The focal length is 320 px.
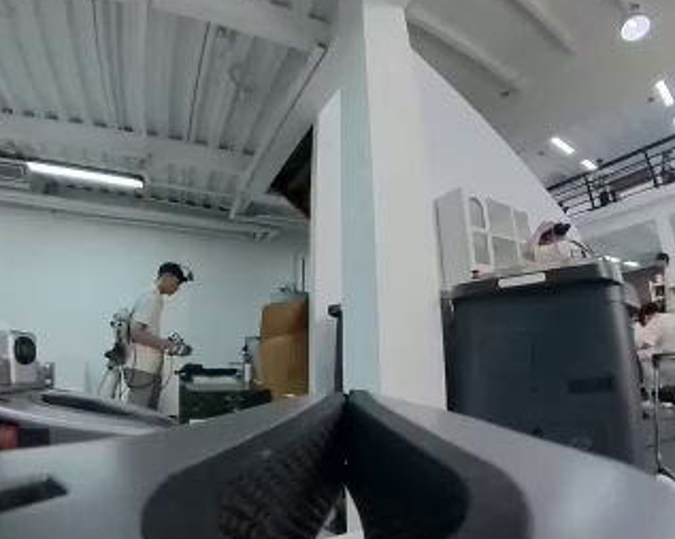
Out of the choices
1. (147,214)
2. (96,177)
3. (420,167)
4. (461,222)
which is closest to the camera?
(420,167)

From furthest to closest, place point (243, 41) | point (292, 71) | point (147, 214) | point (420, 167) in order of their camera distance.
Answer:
point (147, 214) > point (292, 71) > point (243, 41) > point (420, 167)

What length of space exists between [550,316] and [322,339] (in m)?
1.265

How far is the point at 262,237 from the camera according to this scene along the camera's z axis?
4544 millimetres

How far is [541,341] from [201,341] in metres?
4.006

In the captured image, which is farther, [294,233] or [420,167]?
[294,233]

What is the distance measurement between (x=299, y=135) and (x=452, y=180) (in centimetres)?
132.9

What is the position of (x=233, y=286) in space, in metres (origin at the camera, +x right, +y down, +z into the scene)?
(-1.403, 0.240, 4.254)

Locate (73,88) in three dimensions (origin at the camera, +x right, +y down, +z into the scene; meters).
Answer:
(-2.182, -1.407, 1.970)

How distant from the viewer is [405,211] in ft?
3.198

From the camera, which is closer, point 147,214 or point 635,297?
point 635,297

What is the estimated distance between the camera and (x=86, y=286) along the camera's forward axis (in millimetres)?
3596

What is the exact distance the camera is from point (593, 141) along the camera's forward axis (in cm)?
477.1

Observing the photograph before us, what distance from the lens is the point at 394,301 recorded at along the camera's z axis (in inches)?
35.24

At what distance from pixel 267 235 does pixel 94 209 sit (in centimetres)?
234.2

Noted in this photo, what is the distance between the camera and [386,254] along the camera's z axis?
2.982 ft

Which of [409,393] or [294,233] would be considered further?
[294,233]

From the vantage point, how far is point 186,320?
13.022 ft

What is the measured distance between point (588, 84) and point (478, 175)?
4.273 meters

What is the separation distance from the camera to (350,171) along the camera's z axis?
107.7cm

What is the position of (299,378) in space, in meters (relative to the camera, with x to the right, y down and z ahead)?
(-0.232, 0.655, 1.904)

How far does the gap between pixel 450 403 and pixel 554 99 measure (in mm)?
6400

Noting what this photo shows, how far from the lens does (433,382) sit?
0.908m
